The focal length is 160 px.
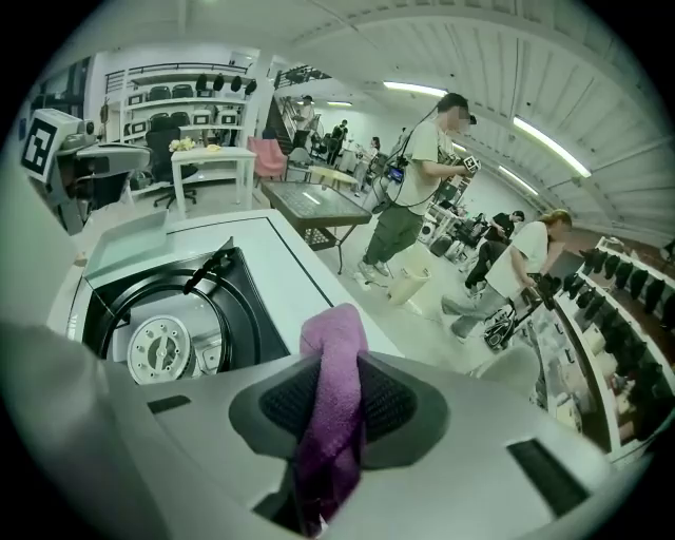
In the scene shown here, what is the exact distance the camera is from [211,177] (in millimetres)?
2065

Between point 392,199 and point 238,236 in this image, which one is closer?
point 238,236

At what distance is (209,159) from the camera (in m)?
1.033

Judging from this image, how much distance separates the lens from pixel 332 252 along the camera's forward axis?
1.810m

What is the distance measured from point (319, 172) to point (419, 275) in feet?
5.062

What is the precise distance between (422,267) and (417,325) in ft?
2.135

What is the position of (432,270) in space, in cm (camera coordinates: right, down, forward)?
(149.8, -2.0, 240.4)

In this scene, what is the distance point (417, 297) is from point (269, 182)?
186.5 cm

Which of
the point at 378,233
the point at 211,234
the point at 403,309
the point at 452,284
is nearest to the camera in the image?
the point at 211,234

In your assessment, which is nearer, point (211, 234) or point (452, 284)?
point (211, 234)

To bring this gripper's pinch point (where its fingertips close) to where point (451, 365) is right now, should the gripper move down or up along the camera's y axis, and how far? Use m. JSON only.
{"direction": "down", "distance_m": 0.861}

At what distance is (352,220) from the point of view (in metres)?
1.024

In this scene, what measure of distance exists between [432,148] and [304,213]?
3.102 ft

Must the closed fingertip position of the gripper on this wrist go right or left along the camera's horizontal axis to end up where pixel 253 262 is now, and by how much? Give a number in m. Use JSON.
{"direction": "left", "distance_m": 0.170}

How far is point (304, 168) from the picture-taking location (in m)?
2.836

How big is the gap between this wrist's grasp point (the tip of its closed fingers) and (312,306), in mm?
168

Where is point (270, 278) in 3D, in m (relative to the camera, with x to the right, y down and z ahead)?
(-0.132, 0.013, 0.281)

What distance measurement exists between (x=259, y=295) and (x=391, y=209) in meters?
1.195

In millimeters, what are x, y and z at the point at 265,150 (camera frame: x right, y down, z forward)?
(-1502, -2395, 2512)

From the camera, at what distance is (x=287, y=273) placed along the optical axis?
303 millimetres

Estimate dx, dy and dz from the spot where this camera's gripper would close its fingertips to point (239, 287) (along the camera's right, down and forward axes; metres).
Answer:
(-0.165, -0.026, 0.136)

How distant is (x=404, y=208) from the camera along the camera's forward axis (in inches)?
44.22

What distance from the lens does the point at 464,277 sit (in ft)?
8.899

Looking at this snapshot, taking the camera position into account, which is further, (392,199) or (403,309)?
(403,309)

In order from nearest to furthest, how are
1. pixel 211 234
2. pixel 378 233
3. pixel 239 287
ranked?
pixel 239 287
pixel 211 234
pixel 378 233

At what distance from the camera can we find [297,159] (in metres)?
2.676

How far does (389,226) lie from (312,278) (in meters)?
1.085
